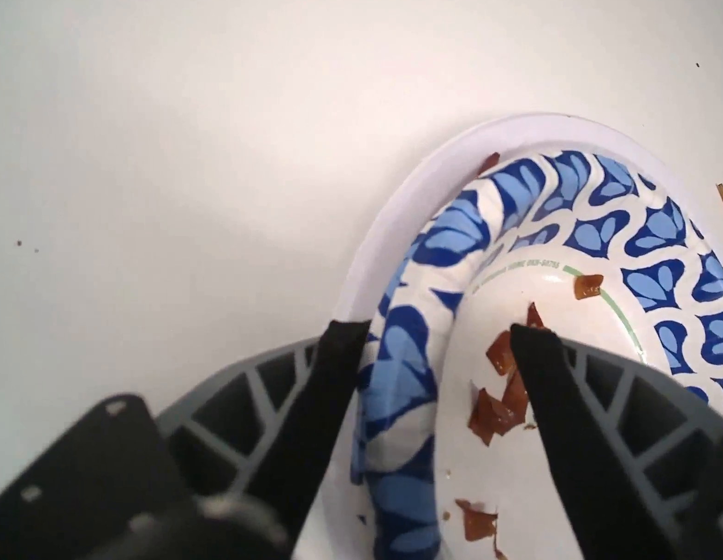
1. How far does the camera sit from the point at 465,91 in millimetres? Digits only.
207
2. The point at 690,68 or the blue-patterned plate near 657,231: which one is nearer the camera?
blue-patterned plate near 657,231
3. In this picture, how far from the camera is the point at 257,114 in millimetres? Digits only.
169
